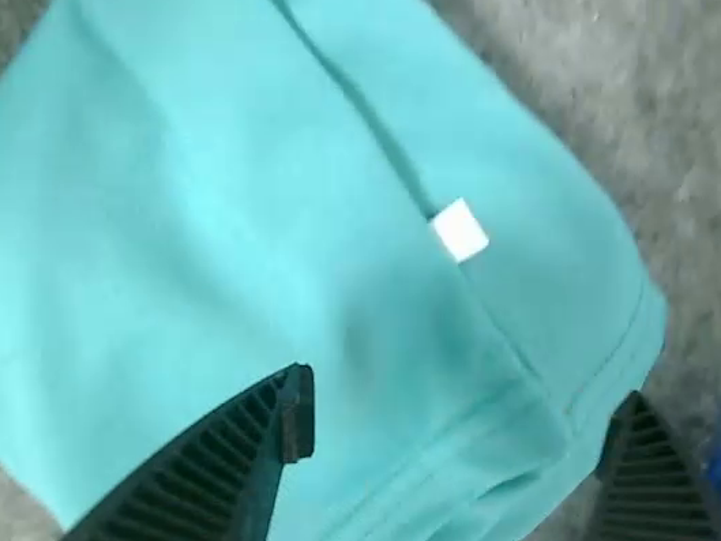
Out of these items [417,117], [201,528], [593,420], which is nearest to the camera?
[201,528]

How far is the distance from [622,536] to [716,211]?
0.422 ft

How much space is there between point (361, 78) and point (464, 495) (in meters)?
0.107

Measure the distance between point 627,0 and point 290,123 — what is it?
10.1cm

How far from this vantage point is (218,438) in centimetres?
9.9

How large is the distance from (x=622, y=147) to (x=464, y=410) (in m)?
0.085

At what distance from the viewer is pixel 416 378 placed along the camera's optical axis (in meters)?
0.151

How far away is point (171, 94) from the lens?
4.80 inches

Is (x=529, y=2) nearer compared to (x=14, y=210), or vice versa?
(x=14, y=210)

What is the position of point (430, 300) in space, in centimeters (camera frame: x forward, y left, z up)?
(14.6, -1.7, -0.7)

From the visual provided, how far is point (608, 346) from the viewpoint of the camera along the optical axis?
0.526 ft

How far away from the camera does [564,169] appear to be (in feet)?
0.488

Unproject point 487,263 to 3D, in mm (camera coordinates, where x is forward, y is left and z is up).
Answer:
(152, -31, 2)

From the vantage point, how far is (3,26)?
0.150 metres

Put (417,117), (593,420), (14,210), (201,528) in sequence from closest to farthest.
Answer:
(201,528)
(14,210)
(417,117)
(593,420)

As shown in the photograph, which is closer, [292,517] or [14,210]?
[14,210]

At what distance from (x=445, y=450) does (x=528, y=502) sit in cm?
2.7

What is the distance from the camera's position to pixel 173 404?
0.434 feet

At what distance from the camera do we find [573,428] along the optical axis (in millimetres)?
159

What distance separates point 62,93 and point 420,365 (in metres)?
0.097

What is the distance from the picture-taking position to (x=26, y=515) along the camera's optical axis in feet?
0.595

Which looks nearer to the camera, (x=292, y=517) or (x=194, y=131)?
(x=194, y=131)

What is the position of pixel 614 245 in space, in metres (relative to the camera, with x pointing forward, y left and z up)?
(0.156, -0.064, 0.006)
